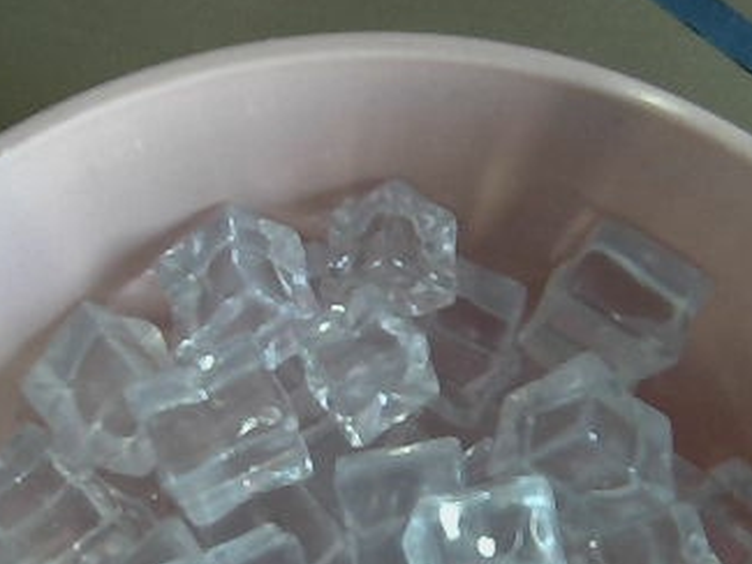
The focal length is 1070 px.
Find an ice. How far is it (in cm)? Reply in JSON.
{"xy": [623, 299], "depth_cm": 18.9}
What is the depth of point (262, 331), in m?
0.19
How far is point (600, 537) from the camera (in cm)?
18.6
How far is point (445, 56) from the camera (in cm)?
15.0
